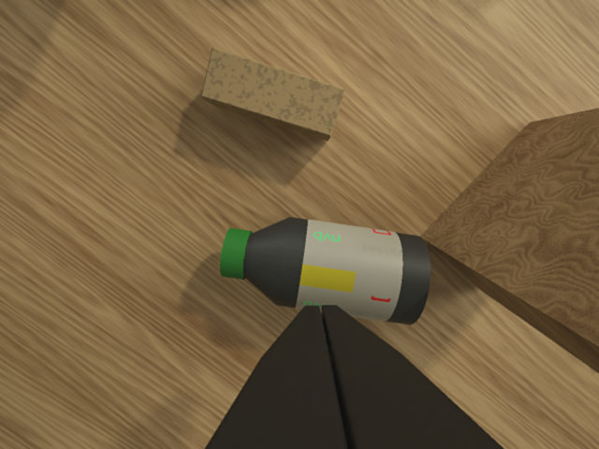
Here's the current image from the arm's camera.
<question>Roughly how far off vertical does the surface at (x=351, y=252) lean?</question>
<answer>51 deg.</answer>
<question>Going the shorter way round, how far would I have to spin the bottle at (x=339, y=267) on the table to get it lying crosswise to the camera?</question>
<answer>8 deg.</answer>
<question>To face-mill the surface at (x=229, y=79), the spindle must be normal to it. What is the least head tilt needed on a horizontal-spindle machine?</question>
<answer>90 deg.</answer>
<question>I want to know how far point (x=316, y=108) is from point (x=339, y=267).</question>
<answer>8.8 centimetres.</answer>
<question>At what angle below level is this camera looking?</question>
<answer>80 deg.</answer>
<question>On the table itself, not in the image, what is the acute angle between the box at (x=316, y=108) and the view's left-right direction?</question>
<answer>17 deg.</answer>
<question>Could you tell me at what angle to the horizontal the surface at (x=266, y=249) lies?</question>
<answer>43 deg.</answer>
